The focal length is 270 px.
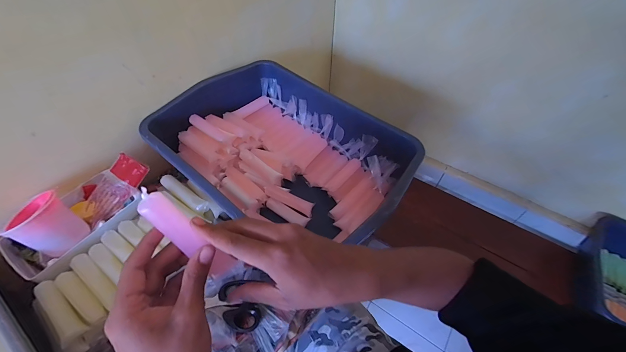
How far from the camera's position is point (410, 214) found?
1036 millimetres

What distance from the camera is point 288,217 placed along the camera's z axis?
0.570m

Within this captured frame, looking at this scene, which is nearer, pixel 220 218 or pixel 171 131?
pixel 220 218

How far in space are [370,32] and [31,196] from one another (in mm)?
1039

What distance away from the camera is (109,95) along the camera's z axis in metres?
0.489

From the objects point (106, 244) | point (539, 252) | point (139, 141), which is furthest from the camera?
point (539, 252)

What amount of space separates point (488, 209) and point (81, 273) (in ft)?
3.973

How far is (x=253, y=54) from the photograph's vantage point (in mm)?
720

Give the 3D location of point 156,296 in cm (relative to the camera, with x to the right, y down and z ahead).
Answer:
(-15.3, 11.8, 26.4)

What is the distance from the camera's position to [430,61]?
910 millimetres

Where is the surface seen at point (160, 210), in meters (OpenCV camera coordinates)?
(-0.142, 0.032, 0.252)

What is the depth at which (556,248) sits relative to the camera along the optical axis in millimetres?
896

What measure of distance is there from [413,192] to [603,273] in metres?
0.612

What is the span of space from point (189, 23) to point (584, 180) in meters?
1.202

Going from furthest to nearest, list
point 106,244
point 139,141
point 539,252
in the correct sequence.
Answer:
point 539,252 → point 139,141 → point 106,244

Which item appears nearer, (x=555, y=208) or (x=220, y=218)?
(x=220, y=218)

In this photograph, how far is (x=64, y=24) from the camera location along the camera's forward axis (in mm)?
416

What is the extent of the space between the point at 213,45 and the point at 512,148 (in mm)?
1010

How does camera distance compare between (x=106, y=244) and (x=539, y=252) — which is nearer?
(x=106, y=244)

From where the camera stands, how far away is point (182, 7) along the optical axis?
549mm

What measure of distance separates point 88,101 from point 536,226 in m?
1.338

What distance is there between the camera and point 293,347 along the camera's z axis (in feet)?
1.876

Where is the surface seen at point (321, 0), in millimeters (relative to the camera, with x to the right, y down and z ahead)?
(30, -593, 910)
